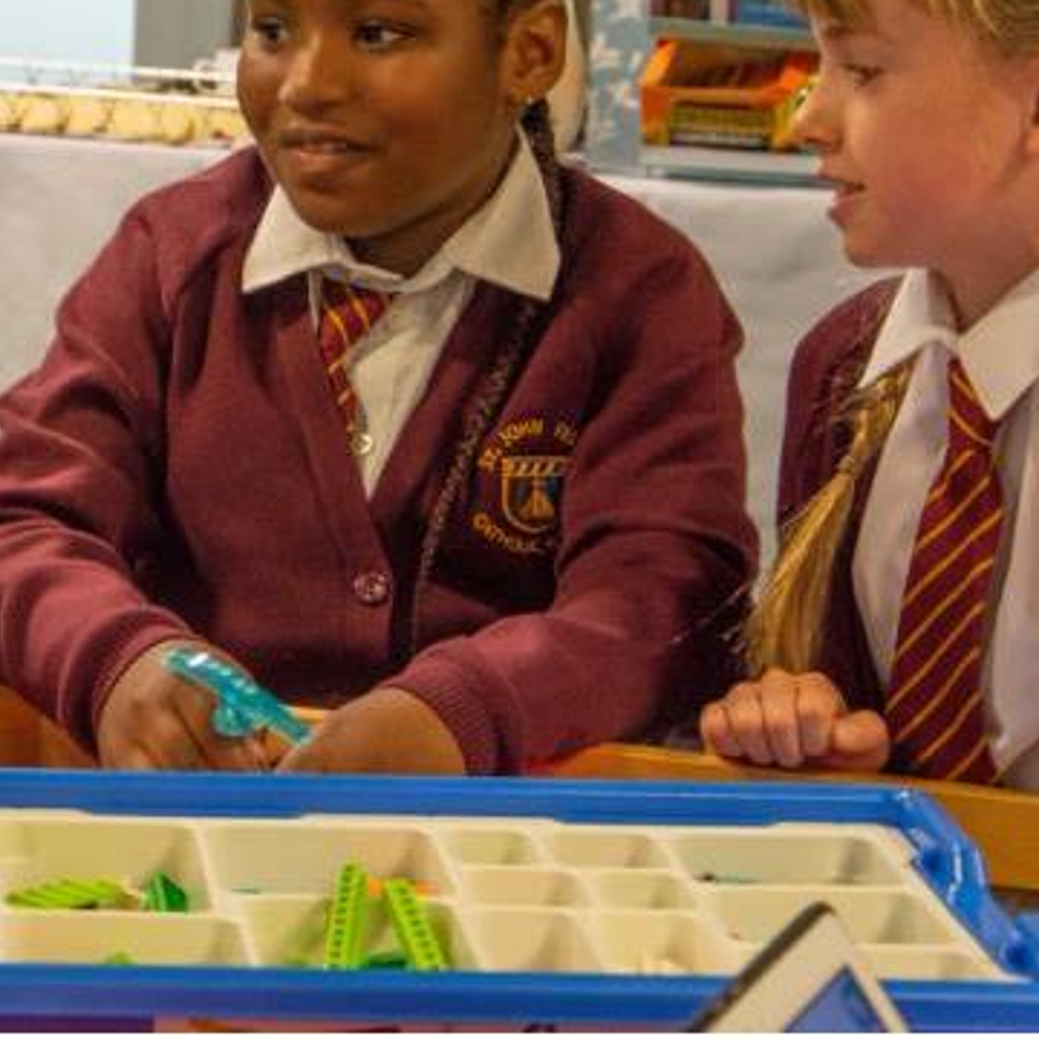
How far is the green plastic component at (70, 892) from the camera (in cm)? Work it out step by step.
Endpoints: (5, 897), (136, 897)
Real size: about 4.5 cm
Apparent size = 136 - 5 = 131 px
Focal length: about 2910 px
Depth = focal length * real size / apparent size = 2910 * 4.5 / 131 = 100.0 cm
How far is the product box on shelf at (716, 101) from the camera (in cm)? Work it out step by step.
Endpoints: (639, 86), (803, 101)
Real size: about 15.4 cm
Apparent size = sqrt((803 - 639)^2 + (101 - 86)^2) = 165 px
Depth = focal length * real size / apparent size = 2910 * 15.4 / 165 = 271.6 cm
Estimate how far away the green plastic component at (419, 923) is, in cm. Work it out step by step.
Endpoints: (396, 877), (433, 970)
Real size: about 3.4 cm
Apparent size = sqrt((433 - 396)^2 + (970 - 877)^2) = 100 px
Depth = focal length * real size / apparent size = 2910 * 3.4 / 100 = 98.9 cm
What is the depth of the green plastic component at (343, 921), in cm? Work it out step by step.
Endpoints: (351, 862), (344, 968)
Real size: about 3.6 cm
Apparent size = sqrt((351 - 344)^2 + (968 - 862)^2) = 106 px
Depth = focal length * real size / apparent size = 2910 * 3.6 / 106 = 98.8 cm
